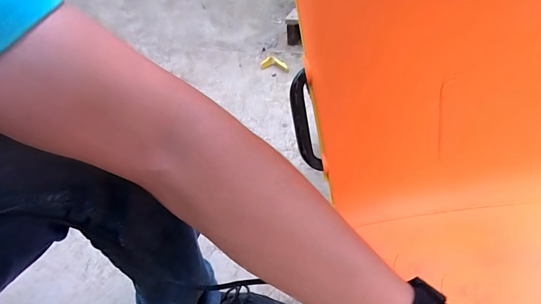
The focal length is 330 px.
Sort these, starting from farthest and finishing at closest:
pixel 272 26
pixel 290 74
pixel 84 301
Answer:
1. pixel 272 26
2. pixel 290 74
3. pixel 84 301

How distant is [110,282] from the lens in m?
0.647

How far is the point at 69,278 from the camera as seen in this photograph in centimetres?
66.4

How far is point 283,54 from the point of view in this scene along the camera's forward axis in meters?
1.380

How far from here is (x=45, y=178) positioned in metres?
0.249

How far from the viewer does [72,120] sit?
0.193 meters

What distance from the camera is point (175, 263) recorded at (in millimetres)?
368

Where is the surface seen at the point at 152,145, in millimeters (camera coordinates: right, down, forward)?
(-72, -4, 205)

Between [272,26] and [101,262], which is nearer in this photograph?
[101,262]

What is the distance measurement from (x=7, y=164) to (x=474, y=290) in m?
0.440

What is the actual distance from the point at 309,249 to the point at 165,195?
99mm

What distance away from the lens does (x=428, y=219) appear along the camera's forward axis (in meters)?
0.414

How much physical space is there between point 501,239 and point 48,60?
45.3 cm

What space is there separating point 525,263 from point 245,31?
1.533 meters

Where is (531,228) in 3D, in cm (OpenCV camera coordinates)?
(29.2, 8.5, 37.2)

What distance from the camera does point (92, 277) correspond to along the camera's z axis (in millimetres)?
661

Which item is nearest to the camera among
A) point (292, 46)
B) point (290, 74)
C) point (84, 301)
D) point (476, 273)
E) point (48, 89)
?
point (48, 89)

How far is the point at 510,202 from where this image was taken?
0.410m

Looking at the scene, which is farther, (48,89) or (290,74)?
(290,74)

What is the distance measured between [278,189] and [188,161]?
5.9 cm

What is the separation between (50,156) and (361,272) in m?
0.233

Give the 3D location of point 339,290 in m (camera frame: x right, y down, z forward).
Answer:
(0.042, 0.084, 0.201)

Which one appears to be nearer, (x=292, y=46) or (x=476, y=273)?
(x=476, y=273)
